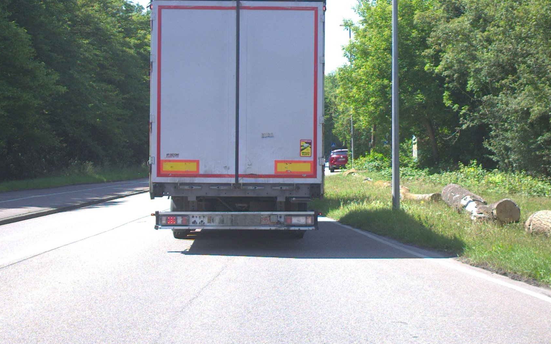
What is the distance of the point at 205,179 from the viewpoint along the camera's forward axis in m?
15.8

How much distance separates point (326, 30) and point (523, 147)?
2980 centimetres

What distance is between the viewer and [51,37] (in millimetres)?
51666

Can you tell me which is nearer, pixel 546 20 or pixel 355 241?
pixel 355 241

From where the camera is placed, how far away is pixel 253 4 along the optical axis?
15.7 meters

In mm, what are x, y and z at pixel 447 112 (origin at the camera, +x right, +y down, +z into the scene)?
(8092, -2771, 52358)

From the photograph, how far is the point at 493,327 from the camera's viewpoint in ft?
31.2

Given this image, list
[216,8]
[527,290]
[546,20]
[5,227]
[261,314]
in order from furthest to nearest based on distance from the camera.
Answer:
1. [546,20]
2. [5,227]
3. [216,8]
4. [527,290]
5. [261,314]

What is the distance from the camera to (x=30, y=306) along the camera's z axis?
1087 cm

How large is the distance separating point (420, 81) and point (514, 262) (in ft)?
136

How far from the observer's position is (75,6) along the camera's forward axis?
2251 inches

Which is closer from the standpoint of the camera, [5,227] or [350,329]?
[350,329]

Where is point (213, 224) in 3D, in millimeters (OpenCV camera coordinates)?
(-892, 749, 16107)

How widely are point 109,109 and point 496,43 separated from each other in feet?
91.5

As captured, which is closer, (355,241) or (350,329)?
(350,329)

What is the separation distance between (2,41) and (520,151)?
2163 cm

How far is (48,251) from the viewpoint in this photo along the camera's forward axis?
16.5 meters

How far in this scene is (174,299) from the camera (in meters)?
11.3

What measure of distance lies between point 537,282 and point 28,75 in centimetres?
3566

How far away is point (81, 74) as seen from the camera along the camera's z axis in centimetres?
5819

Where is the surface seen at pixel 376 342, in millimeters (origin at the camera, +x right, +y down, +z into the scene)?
(803, 1345, 8827)

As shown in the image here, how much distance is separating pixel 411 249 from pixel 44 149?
47.5m

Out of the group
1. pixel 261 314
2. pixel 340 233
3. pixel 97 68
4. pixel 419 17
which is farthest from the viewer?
pixel 97 68
